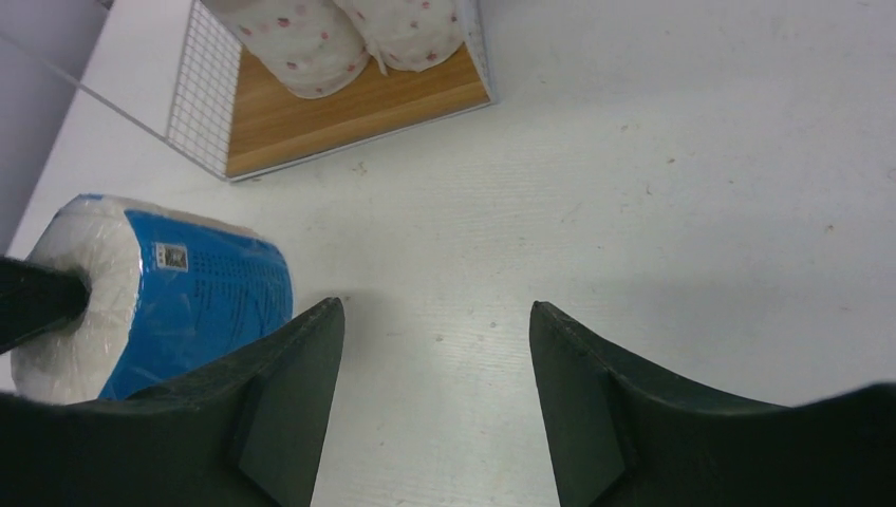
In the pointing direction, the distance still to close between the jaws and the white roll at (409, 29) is 0.32 meters.
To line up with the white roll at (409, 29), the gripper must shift left.
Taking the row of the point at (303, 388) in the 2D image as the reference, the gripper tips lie above it.
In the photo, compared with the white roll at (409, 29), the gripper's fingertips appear lower.
